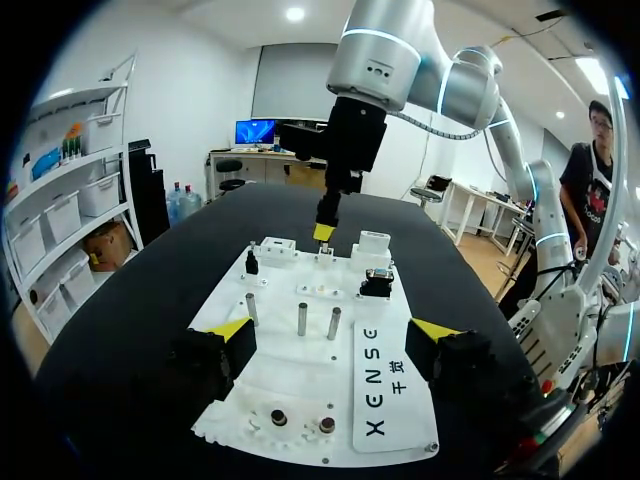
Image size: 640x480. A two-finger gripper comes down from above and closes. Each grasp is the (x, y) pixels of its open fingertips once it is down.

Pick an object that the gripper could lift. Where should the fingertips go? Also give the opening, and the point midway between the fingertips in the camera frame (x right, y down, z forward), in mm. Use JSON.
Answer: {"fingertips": [[233, 269], [275, 276]], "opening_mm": 61, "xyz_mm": [-101, 38, 266]}

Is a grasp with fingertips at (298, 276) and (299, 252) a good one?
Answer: No

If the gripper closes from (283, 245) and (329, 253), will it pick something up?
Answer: No

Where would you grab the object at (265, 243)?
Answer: [[256, 248], [302, 256]]

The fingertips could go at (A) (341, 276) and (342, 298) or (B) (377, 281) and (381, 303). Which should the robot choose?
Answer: B

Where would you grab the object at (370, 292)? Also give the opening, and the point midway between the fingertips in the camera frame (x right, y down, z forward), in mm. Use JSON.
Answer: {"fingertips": [[350, 286], [398, 295]], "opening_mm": 64, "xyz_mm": [57, 59, 257]}

